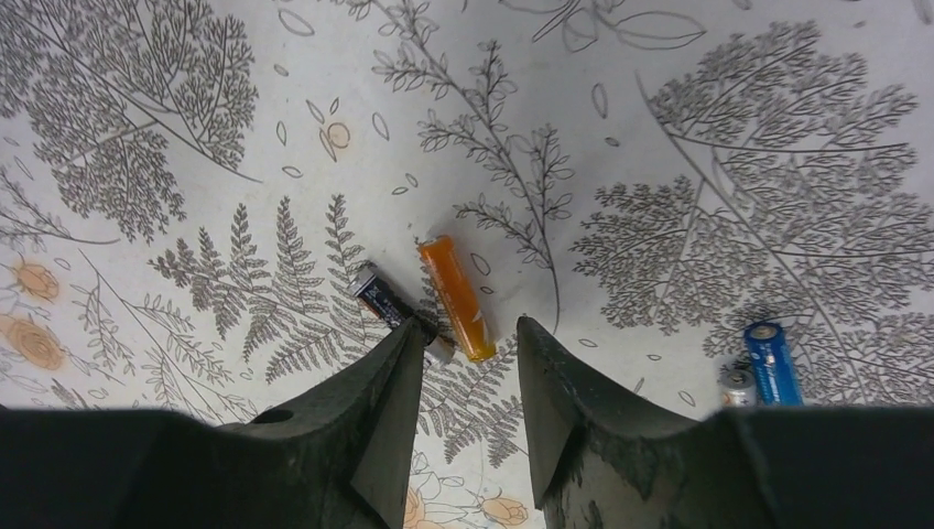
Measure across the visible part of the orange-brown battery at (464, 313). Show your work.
Physical span ≈ 4.3 cm
Opposite edges: (432, 239), (484, 359)
Apparent span = √((484 - 432)² + (359 - 239)²) = 131 px
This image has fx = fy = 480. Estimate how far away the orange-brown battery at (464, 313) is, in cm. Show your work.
Distance from the camera = focal length · physical span / apparent span = 480 · 4.3 / 131 = 15.8 cm
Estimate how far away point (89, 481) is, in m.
0.031
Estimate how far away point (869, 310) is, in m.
0.133
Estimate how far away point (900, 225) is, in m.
0.122
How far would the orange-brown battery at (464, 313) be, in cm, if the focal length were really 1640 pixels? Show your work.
Distance from the camera = focal length · physical span / apparent span = 1640 · 4.3 / 131 = 53.8 cm
